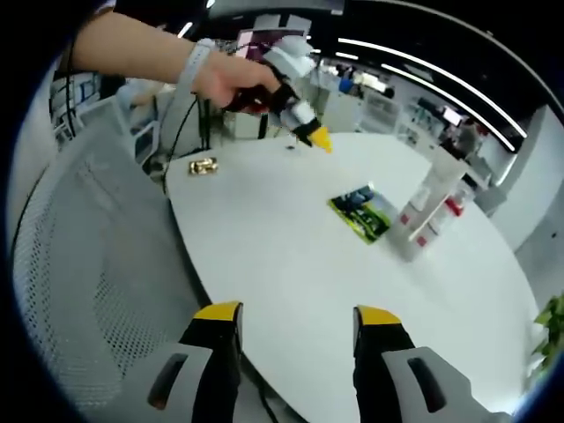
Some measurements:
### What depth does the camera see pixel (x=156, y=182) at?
approximately 1.294 m

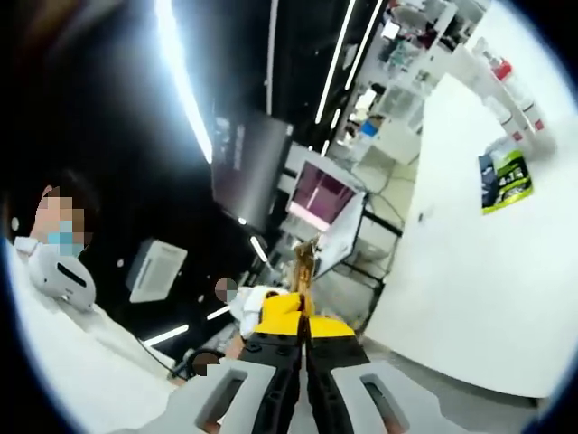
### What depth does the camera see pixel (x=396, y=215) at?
approximately 2.318 m

